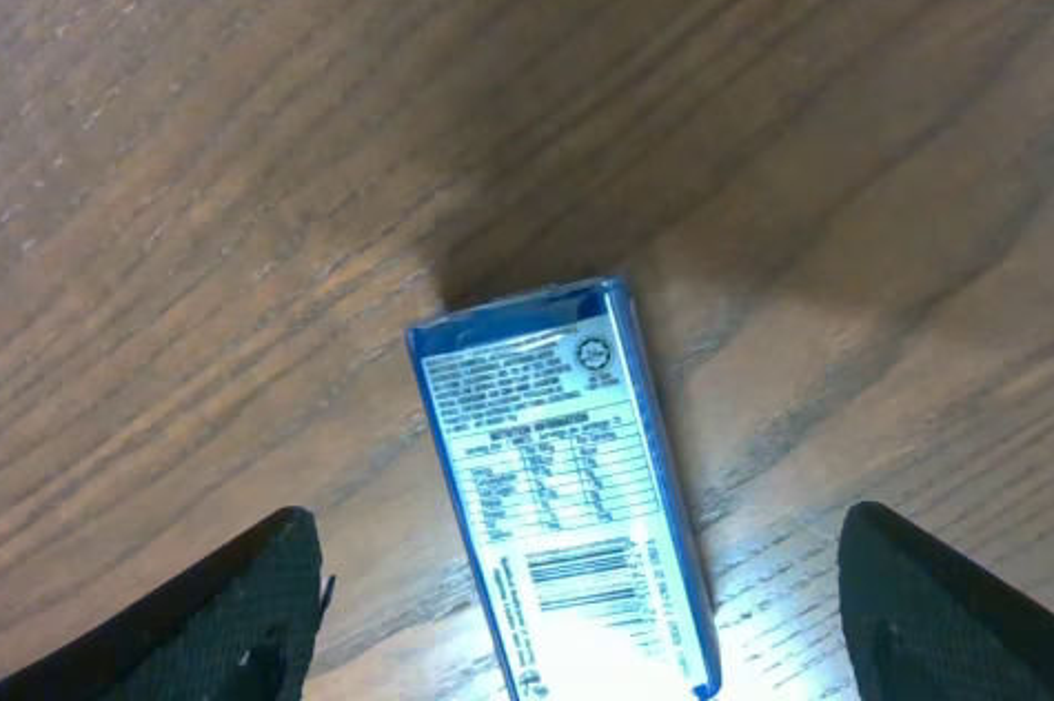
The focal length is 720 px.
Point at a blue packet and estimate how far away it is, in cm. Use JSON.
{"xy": [529, 360], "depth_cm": 12.0}
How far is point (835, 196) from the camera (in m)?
0.133
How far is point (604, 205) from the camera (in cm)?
13.9
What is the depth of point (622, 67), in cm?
13.6
